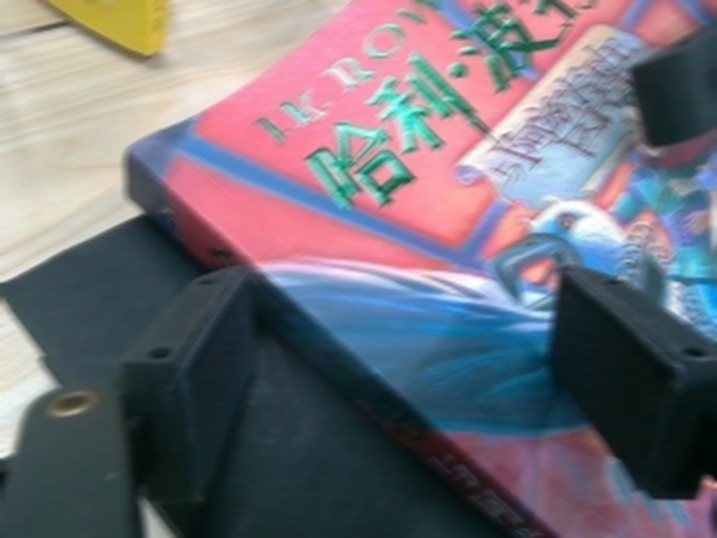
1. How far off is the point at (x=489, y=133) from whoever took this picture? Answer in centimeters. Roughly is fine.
The estimated depth of the point at (x=489, y=133) from the camera is 12 centimetres.
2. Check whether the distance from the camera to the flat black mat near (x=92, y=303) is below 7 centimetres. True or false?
false
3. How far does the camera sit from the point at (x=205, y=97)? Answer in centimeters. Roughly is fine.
The point at (x=205, y=97) lies at roughly 20 centimetres from the camera.
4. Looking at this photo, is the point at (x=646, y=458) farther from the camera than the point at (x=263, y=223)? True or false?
false
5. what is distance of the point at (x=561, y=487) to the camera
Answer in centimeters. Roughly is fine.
Looking through the camera, the point at (x=561, y=487) is about 8 centimetres away.
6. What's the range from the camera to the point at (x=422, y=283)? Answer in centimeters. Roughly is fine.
From the lens, the point at (x=422, y=283) is about 10 centimetres away.
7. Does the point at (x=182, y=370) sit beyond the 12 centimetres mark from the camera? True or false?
false
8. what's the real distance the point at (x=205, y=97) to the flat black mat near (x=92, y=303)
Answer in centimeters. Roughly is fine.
The point at (x=205, y=97) and the flat black mat near (x=92, y=303) sit about 12 centimetres from each other.
